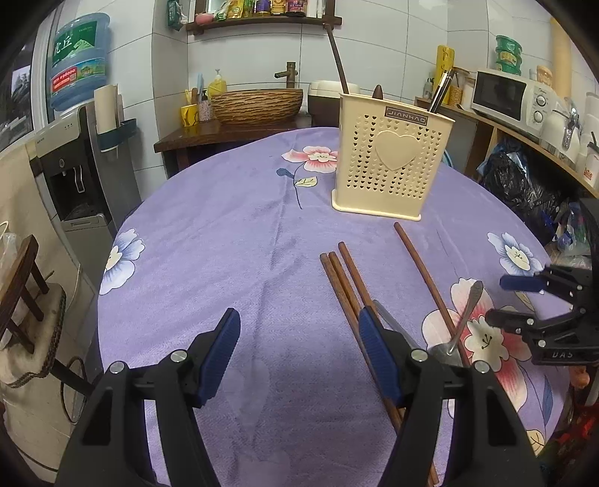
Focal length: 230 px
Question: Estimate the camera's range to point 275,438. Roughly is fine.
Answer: Approximately 11 cm.

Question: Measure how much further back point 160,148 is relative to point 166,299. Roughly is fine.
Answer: Approximately 50 cm.

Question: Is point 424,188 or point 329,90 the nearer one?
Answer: Point 424,188.

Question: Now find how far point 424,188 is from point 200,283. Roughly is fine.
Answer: Approximately 29 cm.

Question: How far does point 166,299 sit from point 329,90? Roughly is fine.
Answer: Approximately 75 cm.

